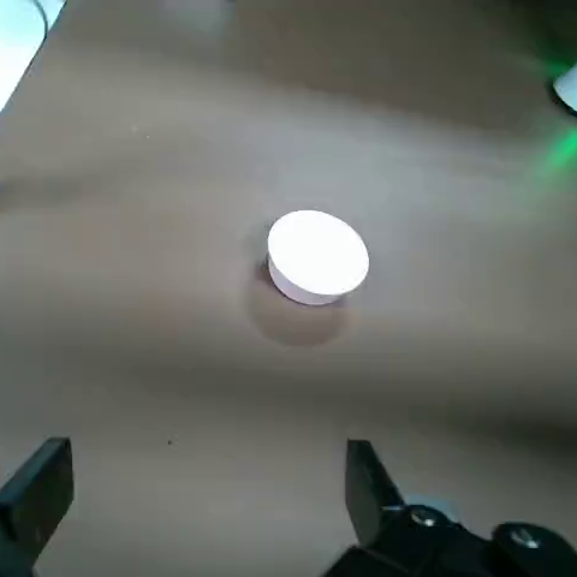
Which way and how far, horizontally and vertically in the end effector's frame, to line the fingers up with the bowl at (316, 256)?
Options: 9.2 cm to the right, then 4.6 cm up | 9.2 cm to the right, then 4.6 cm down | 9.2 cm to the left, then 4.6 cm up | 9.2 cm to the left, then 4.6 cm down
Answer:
9.2 cm to the right, then 4.6 cm up
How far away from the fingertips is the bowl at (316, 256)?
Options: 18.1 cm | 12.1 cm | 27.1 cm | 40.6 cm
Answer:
40.6 cm
